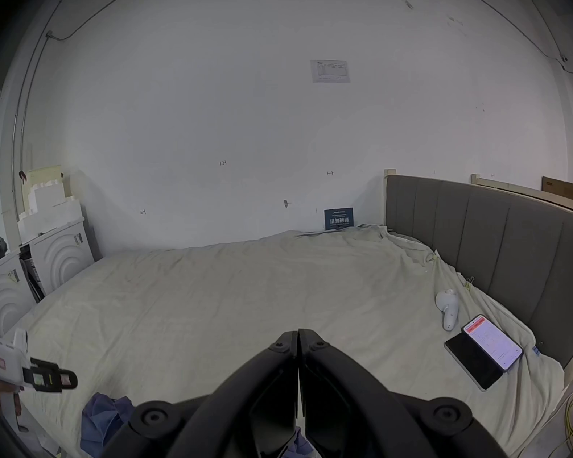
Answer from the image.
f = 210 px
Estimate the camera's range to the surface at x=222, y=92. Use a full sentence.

The range from the camera to the surface at x=222, y=92 is 1030 millimeters.

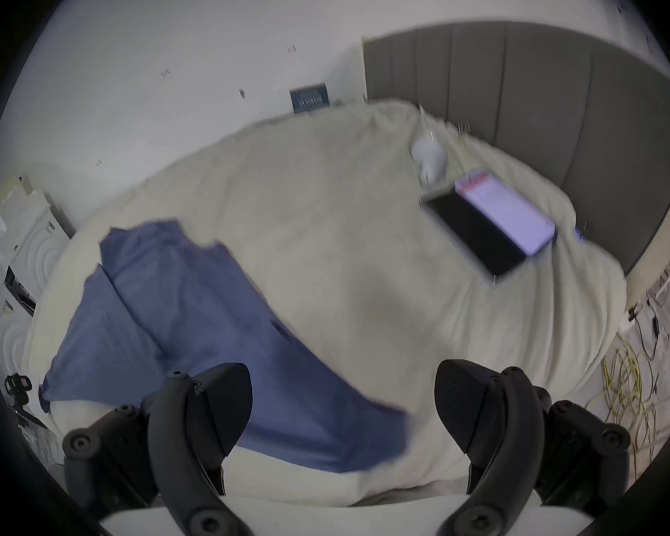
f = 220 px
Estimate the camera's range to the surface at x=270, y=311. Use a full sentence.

The range from the camera to the surface at x=270, y=311 is 222 millimeters.

